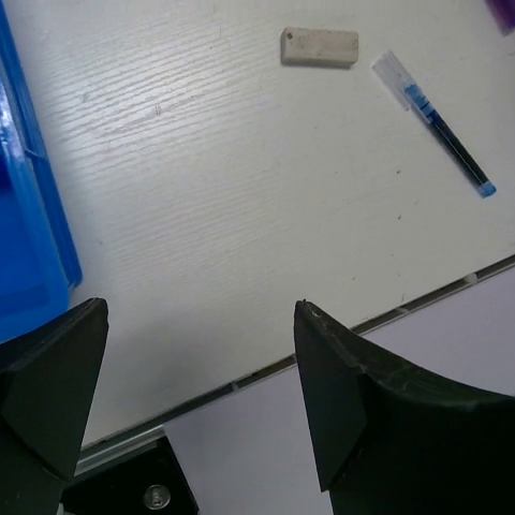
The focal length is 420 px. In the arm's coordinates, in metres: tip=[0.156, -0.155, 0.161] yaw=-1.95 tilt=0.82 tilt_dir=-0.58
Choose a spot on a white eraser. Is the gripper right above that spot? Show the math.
White eraser: pixel (309, 47)
Where the gripper would land: (161, 267)
Error right in the image ~ 0.101 m
Error up in the image ~ 0.152 m
Image right, in the arm's axes = (cos(yaw), sin(yaw)) = (cos(-1.95), sin(-1.95)) = (-0.370, -0.929)
Image up, in the arm's axes = (-sin(yaw), cos(yaw)) = (0.929, -0.370)
Move = error right * image right + error up * image up = 0.101 * (-0.370, -0.929) + 0.152 * (0.929, -0.370) = (0.104, -0.150) m
Target = tip + move = (0.156, -0.155) + (0.104, -0.150) = (0.260, -0.305) m
Length of the move = sqrt(0.104**2 + (-0.150)**2) = 0.183 m
Lined up (within 0.02 m)? 0.183 >= 0.02, so no
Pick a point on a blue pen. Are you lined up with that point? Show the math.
Blue pen: pixel (387, 67)
Where the gripper would land: (161, 267)
Error right in the image ~ 0.168 m
Error up in the image ~ 0.148 m
Image right, in the arm's axes = (cos(yaw), sin(yaw)) = (cos(-1.95), sin(-1.95)) = (-0.370, -0.929)
Image up, in the arm's axes = (-sin(yaw), cos(yaw)) = (0.929, -0.370)
Move = error right * image right + error up * image up = 0.168 * (-0.370, -0.929) + 0.148 * (0.929, -0.370) = (0.075, -0.211) m
Target = tip + move = (0.156, -0.155) + (0.075, -0.211) = (0.231, -0.366) m
Length of the move = sqrt(0.075**2 + (-0.211)**2) = 0.224 m
Lined up (within 0.02 m)? 0.224 >= 0.02, so no
